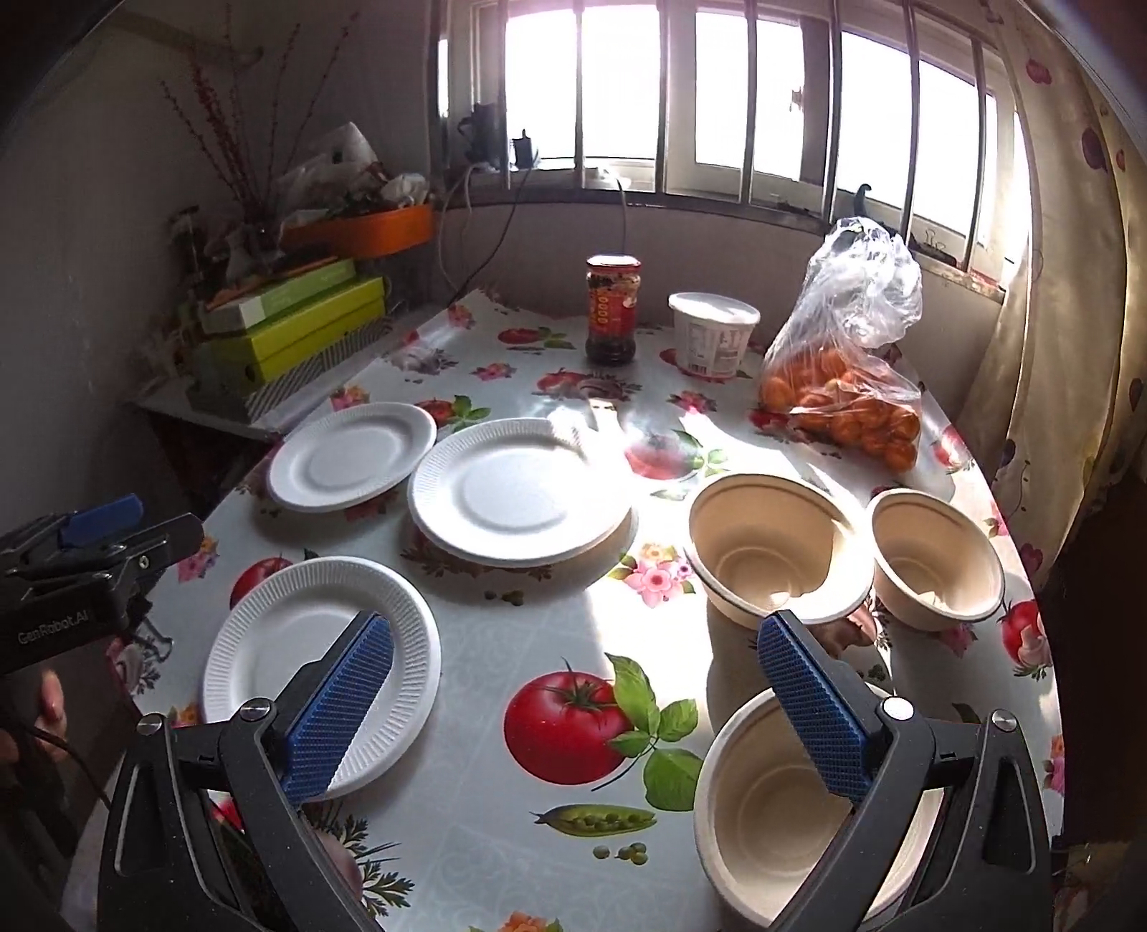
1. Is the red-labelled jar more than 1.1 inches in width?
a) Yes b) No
a
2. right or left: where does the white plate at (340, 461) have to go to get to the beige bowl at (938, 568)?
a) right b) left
a
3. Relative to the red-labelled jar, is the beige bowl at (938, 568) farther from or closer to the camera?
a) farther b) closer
b
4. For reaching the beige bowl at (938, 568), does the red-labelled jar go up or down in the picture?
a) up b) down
b
